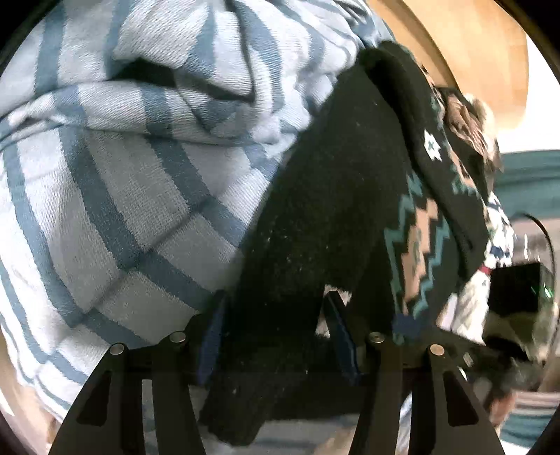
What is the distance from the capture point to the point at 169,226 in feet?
0.292

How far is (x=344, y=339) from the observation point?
79 mm

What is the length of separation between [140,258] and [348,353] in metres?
0.096

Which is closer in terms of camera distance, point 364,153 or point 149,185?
point 149,185

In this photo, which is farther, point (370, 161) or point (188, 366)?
point (370, 161)

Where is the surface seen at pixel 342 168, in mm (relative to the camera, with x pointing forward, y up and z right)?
(145, 49, 47)

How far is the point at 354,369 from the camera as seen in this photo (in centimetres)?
6.3

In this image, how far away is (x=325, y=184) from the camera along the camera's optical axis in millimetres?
137

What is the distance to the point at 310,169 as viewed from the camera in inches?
5.22

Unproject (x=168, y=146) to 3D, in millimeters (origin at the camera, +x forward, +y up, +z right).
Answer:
(87, 44, -53)

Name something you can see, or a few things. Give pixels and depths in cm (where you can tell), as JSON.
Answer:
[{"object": "black knit sweater", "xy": [325, 195], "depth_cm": 13.6}, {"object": "white patterned cloth", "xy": [496, 230]}]

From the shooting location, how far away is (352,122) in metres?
0.156

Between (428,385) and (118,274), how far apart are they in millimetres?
131

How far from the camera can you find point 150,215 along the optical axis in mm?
84

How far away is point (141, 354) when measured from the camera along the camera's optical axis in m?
0.063

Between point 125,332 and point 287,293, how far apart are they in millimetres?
90

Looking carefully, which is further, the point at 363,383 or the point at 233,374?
the point at 233,374

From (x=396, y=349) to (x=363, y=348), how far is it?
1.3 cm
